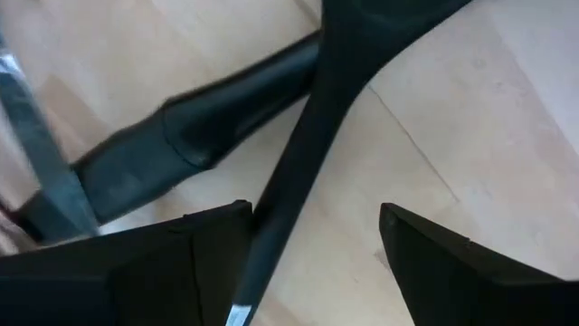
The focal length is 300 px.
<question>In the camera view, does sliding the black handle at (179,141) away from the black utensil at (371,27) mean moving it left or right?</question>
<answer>left</answer>
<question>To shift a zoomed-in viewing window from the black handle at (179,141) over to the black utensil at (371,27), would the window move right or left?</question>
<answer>right</answer>
